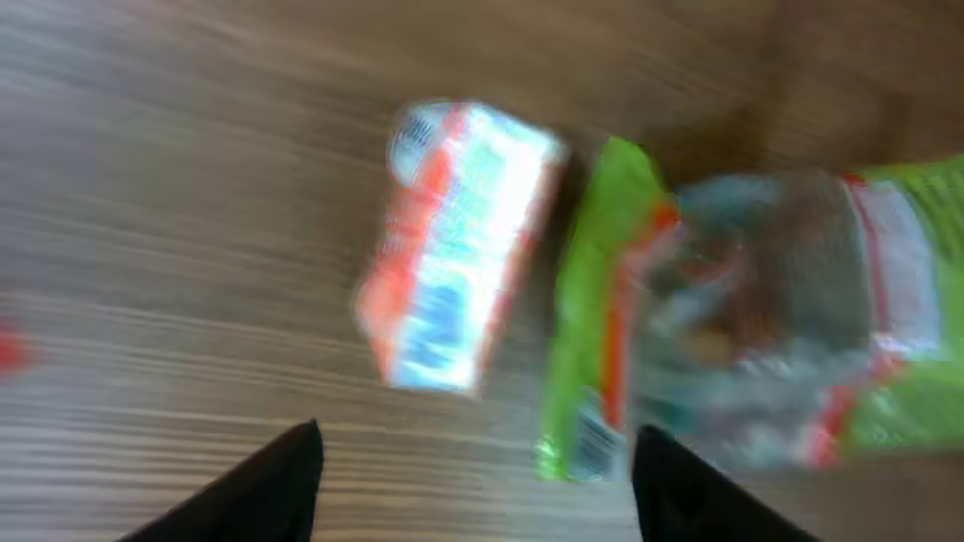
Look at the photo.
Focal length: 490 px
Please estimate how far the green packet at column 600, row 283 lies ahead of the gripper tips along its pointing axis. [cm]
around 8.0 cm

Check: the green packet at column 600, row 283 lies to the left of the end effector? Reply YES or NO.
NO

